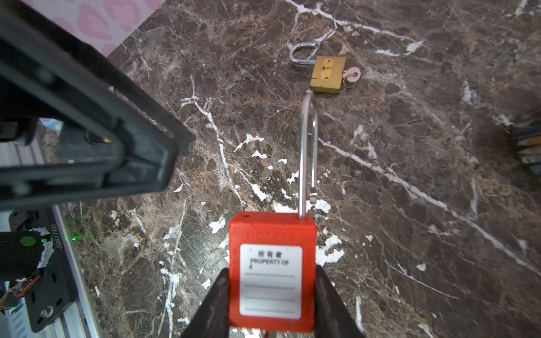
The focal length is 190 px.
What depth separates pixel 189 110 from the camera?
0.306 meters

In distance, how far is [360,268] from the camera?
0.203 m

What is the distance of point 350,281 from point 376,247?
4.4 cm

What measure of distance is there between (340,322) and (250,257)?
38 mm

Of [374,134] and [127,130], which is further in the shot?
[374,134]

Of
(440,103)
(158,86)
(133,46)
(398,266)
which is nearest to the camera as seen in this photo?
(398,266)

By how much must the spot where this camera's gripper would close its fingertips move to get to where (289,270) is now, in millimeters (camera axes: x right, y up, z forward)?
(10, 11, -15)

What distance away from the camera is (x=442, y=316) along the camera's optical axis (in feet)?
0.587

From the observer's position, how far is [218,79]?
1.011 feet

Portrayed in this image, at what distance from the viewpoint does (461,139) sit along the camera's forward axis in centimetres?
21.1

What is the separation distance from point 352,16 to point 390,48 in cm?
7.6

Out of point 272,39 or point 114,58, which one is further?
point 114,58

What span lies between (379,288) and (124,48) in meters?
0.563

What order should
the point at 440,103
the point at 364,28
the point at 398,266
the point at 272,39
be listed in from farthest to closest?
the point at 272,39
the point at 364,28
the point at 440,103
the point at 398,266

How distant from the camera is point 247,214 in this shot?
0.092 metres

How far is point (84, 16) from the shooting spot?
1.248 ft

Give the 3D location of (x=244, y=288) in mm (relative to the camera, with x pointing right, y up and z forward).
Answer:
(-11, -48, 81)

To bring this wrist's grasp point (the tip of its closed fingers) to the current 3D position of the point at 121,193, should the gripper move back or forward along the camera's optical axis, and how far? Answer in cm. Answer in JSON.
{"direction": "back", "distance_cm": 3.8}

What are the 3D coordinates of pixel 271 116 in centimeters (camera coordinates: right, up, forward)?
(0.3, 7.1, 27.1)

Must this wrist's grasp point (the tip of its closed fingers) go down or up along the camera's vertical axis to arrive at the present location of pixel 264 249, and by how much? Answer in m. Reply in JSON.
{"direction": "up", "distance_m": 0.019}

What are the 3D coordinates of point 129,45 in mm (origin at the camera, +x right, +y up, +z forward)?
(-281, 235, 380)

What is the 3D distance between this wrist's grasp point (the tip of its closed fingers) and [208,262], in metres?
0.175

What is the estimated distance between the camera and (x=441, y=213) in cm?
19.9

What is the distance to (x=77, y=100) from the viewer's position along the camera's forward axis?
0.050 metres

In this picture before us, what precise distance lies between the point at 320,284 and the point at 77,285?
37.6 cm

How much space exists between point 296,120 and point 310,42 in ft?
0.388

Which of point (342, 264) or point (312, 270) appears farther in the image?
point (342, 264)
